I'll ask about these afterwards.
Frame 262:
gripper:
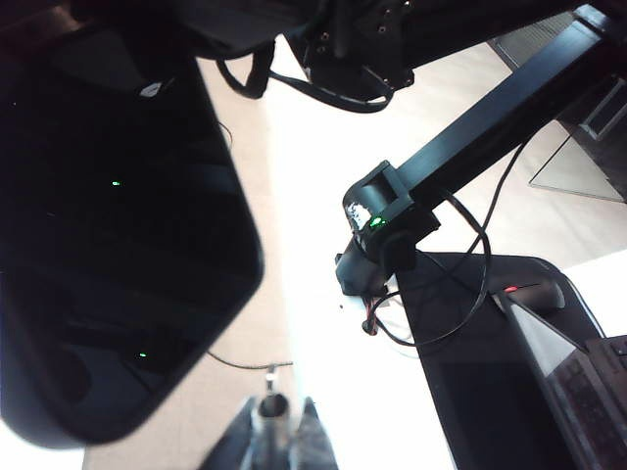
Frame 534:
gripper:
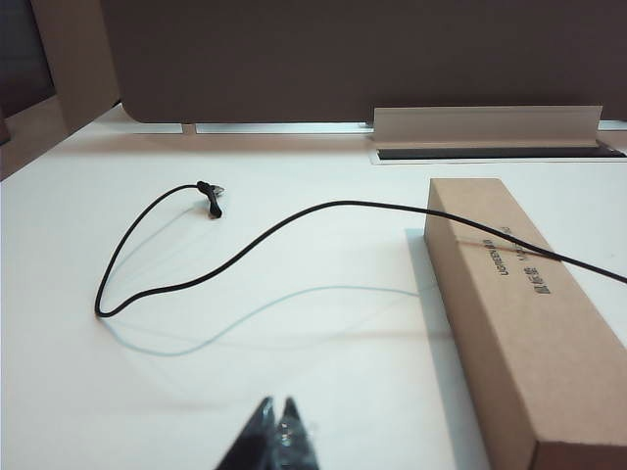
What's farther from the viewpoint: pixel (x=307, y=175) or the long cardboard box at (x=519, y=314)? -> pixel (x=307, y=175)
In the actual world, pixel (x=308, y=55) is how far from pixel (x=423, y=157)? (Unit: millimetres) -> 251
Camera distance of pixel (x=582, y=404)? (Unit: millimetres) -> 202
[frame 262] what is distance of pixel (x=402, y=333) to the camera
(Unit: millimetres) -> 485
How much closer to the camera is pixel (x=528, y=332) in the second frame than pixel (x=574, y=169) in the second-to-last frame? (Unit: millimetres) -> 2322
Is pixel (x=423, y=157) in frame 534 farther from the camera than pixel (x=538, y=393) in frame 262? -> yes
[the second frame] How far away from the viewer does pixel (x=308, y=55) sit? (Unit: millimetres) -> 723
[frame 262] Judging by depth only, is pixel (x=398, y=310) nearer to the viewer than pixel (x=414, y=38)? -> no
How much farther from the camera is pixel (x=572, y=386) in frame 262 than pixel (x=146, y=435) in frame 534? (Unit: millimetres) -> 120
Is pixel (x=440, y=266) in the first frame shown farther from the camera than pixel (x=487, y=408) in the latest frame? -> yes
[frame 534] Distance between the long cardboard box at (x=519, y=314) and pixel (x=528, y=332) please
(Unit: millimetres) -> 15
